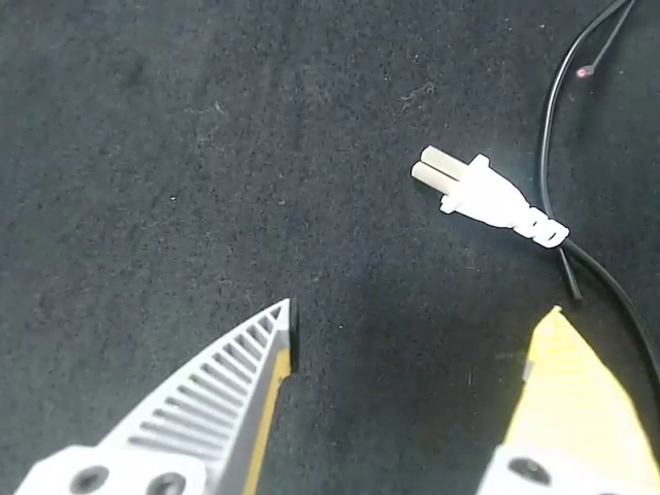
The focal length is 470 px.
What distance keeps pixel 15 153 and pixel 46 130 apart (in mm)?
14

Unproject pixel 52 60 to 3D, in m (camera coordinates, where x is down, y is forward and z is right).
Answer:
(-0.069, 0.179, -0.102)

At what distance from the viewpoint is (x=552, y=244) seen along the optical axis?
156 mm

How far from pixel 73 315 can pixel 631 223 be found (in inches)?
7.81

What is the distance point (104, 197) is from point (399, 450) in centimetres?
13.6

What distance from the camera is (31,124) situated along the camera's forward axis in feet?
0.576

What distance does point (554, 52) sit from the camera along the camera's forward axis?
17.5 cm

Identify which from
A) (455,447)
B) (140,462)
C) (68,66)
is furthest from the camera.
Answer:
(68,66)

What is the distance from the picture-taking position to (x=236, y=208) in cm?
16.9

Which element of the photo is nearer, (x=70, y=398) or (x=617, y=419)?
(x=617, y=419)

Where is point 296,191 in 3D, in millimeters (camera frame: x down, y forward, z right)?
(-18, 169, -8)

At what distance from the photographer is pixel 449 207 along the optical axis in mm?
162

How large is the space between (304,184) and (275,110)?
1.18 inches

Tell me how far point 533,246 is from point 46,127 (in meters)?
0.182

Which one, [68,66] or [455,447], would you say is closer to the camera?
[455,447]

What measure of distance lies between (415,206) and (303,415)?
8.2cm

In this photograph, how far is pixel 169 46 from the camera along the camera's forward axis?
17.9 centimetres

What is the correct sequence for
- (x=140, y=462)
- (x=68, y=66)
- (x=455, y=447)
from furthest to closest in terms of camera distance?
(x=68, y=66) → (x=455, y=447) → (x=140, y=462)

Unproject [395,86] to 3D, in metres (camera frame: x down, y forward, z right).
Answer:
(-0.057, 0.174, 0.028)

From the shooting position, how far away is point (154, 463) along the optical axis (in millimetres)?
73

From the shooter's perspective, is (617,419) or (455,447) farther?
(455,447)

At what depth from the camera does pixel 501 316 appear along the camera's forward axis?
6.36 inches

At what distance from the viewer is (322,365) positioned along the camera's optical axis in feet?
0.526
